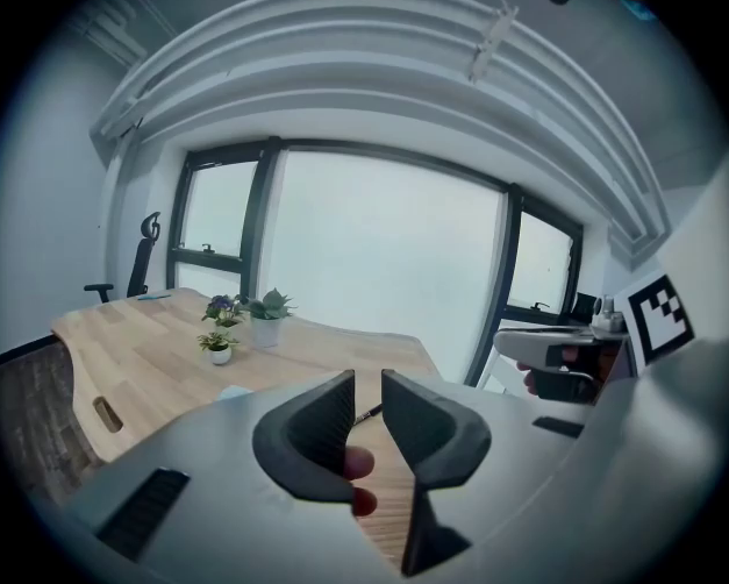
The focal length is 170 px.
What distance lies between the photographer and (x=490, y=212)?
3.266 feet

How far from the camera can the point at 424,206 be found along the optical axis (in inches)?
39.75

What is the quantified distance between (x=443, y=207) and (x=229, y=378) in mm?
1301

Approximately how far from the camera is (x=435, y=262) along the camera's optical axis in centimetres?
106.8

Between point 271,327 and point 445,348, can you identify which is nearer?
point 271,327

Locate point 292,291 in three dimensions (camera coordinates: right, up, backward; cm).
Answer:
(-49.0, 0.3, -114.3)

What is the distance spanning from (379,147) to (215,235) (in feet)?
4.433

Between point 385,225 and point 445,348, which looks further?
point 445,348

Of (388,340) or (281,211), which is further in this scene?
(281,211)

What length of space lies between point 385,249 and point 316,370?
0.826 meters

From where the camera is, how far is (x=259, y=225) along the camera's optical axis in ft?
3.309

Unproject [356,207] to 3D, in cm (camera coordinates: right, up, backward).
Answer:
(-5.1, 52.8, -102.9)

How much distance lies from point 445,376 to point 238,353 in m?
1.339

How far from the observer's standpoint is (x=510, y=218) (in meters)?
0.930

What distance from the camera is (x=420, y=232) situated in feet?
3.408

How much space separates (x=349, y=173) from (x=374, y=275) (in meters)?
0.679

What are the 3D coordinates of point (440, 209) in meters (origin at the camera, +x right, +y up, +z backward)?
(0.485, 0.526, -1.010)

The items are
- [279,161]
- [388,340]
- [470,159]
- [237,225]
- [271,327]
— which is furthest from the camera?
[237,225]

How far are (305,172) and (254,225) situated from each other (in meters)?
0.484

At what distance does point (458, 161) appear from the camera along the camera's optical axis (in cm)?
86.4

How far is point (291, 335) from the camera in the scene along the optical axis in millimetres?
606

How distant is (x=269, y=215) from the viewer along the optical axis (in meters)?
1.056

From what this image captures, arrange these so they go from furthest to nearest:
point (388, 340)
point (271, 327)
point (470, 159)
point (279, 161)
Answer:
point (279, 161)
point (470, 159)
point (388, 340)
point (271, 327)
